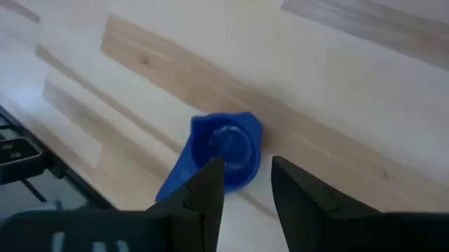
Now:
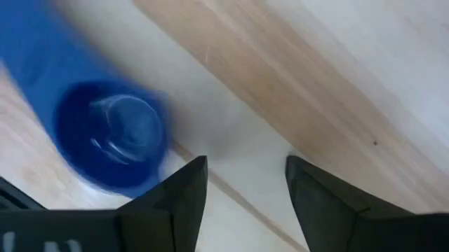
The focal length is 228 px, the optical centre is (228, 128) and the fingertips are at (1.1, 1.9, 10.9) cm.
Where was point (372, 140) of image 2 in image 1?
[382, 174]
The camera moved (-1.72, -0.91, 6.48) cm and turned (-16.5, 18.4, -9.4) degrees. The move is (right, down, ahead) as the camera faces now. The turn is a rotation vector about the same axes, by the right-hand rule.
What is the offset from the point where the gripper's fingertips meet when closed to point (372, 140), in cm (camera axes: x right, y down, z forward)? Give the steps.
In image 1: (382, 174)
Lens distortion: small
Without the rotation = (382, 174) rotated by (16.5, -18.4, 9.4) degrees = (287, 121)
Disparity in x = 287 - 372 = -85 px
Pixels from centre = 287 - 228 = 59 px
Depth = (focal length * move right - pixels from centre * move ahead) / disparity = (228 * (-1.72) - 59 * 6.48) / (-85) = (-392.16 - 382.32) / (-85) = -774.48 / (-85) = 9.1 cm
Right of the camera = (x - centre x) * depth / focal length = (372 - 228) * 9.1 / 228 = 5.7 cm
Down from the camera = (y - centre y) * depth / focal length = (140 - 128) * 9.1 / 228 = 0.5 cm
From the fingertips = (right, down, depth) - fingertips = (5.7, 0.5, 9.1) - (1.1, 1.9, 10.9) = (4.6, -1.4, -1.8) cm
Between the fingers? no
